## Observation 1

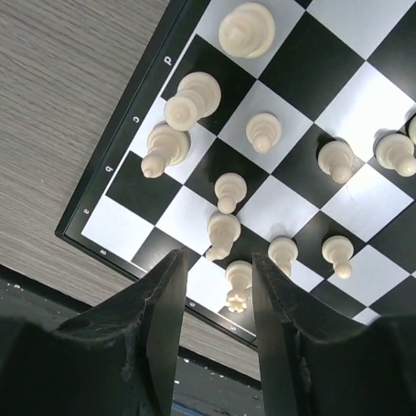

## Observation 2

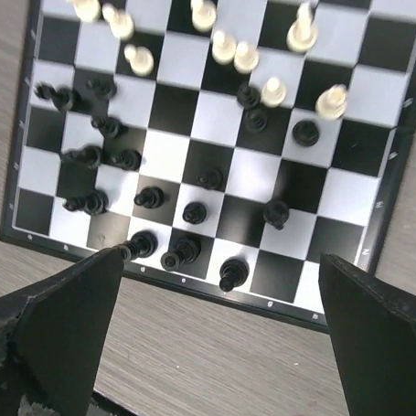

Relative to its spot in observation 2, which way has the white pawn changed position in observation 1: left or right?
right
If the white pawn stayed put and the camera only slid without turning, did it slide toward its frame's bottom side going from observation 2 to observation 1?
no
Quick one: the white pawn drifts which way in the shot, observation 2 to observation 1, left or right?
right
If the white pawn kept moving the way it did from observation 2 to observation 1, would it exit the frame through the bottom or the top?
the bottom
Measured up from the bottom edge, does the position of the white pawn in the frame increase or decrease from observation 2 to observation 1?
decrease
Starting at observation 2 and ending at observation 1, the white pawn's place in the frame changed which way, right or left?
right
